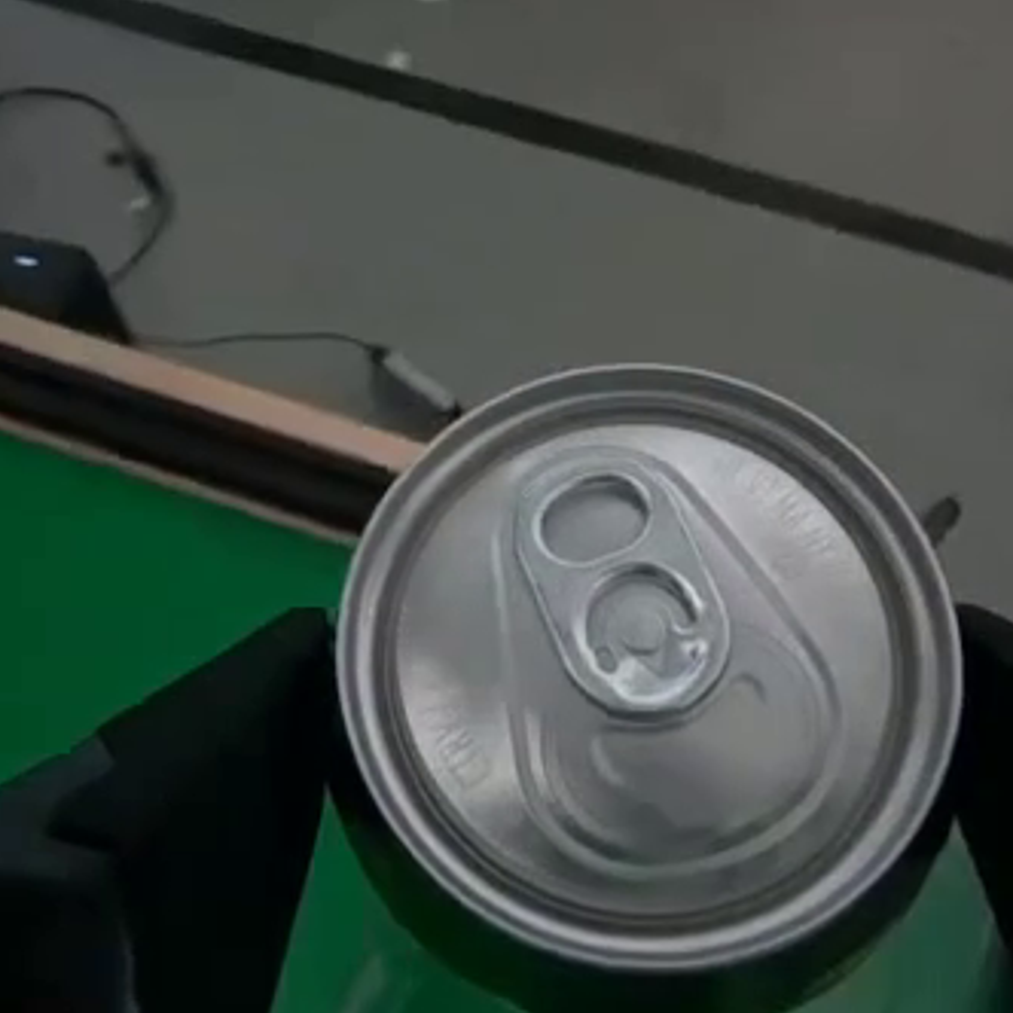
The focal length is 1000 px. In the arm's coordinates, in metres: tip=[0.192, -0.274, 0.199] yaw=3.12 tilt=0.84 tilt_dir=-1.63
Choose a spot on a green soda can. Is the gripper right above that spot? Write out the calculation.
Green soda can: pixel (648, 657)
Going straight down, the gripper lands at: (615, 645)
Error right in the picture ≈ 0.000 m
Error up in the picture ≈ -0.009 m
Picture right, in the arm's axes = (cos(yaw), sin(yaw)) = (cos(3.12), sin(3.12)) = (-1.000, 0.022)
Picture up, in the arm's axes = (-sin(yaw), cos(yaw)) = (-0.022, -1.000)
Move = error right · picture right + error up · picture up = 0.000 · (-1.000, 0.022) + (-0.009) · (-0.022, -1.000) = (0.000, 0.009) m
Goal = tip + move = (0.192, -0.274) + (0.000, 0.009) = (0.192, -0.265) m
Length of the move = √(0.000² + 0.009²) = 0.009 m
Lined up (within 0.02 m)? 0.009 < 0.02, so yes
